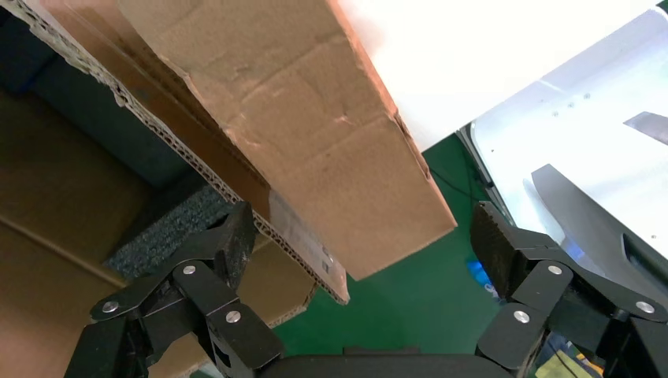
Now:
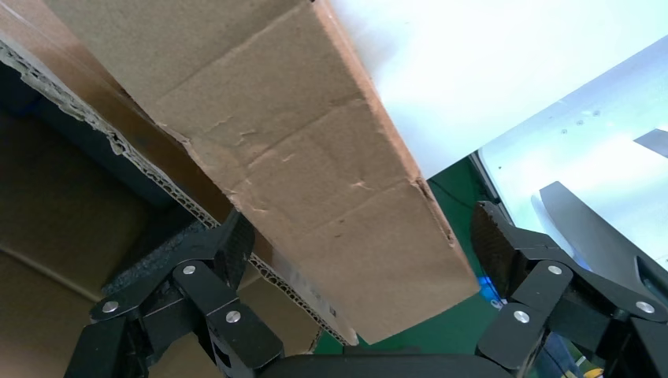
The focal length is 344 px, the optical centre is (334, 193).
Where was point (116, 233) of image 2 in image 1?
[115, 210]
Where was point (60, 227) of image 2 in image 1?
[61, 203]
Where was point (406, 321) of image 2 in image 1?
[393, 259]
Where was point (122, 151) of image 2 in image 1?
[125, 103]
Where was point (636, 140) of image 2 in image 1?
[625, 123]
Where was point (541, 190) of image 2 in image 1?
[533, 173]
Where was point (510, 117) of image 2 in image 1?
[498, 93]
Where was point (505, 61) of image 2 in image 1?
[493, 36]
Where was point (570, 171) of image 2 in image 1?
[562, 154]
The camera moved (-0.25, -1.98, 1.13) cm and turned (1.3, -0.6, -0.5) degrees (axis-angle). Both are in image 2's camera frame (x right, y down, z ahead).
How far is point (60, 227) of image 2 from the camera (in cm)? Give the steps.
Same point in image 1: (61, 203)
Lens distortion: small
Corrected for the turn = (61, 203) rotated by (-1.3, 0.6, 0.5) degrees = (66, 208)
Parallax in y = 208 - 227 = -19 px
Pixels from centre = 208 - 193 = 15 px
Depth = (focal length * move down - pixels from centre * move ahead) / parallax = (344 * (-1.98) - 15 * 1.13) / (-19) = (-681.12 - 16.95) / (-19) = -698.07 / (-19) = 36.7 cm
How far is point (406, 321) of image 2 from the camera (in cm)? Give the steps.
Same point in image 1: (393, 259)
Lens distortion: small
Corrected for the turn = (393, 259) rotated by (-1.3, 0.6, 0.5) degrees = (396, 268)
Parallax in y = 268 - 321 = -53 px
Pixels from centre = 268 - 193 = 75 px
Depth = (focal length * move down - pixels from centre * move ahead) / parallax = (344 * (-1.98) - 75 * 1.13) / (-53) = (-681.12 - 84.75) / (-53) = -765.87 / (-53) = 14.5 cm
